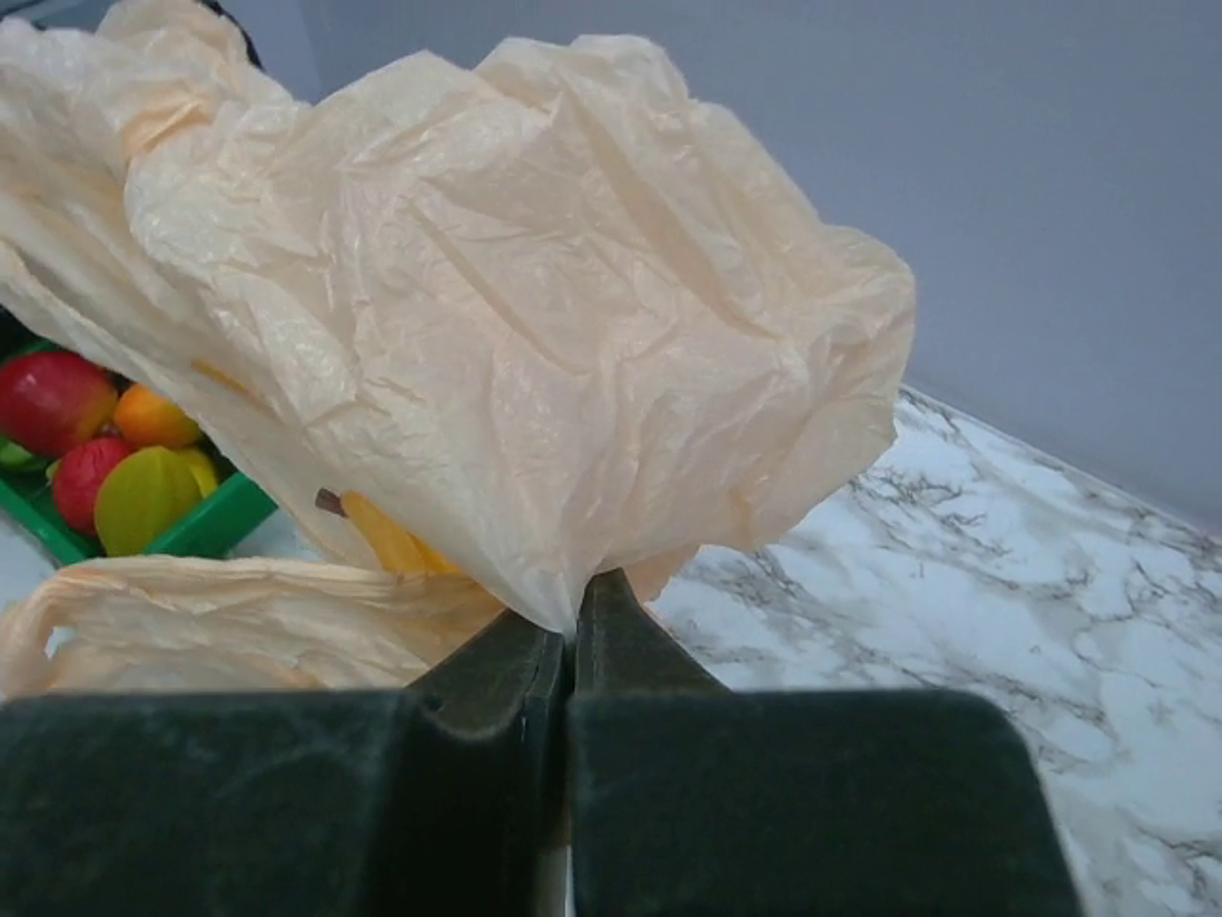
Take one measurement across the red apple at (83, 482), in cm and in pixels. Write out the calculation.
Actual size ≈ 6.0 cm
Edge pixels: (65, 521), (104, 438)
Size in pixels = √((104 - 65)² + (521 - 438)²) = 92 px
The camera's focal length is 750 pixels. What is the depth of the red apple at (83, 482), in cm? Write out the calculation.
Distance from the camera = focal length · actual size / size in pixels = 750 · 6.0 / 92 = 48.9 cm
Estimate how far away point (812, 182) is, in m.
0.587
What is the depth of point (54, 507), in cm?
53.3
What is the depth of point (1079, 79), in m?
0.434
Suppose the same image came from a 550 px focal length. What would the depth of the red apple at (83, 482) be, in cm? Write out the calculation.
Distance from the camera = focal length · actual size / size in pixels = 550 · 6.0 / 92 = 35.9 cm
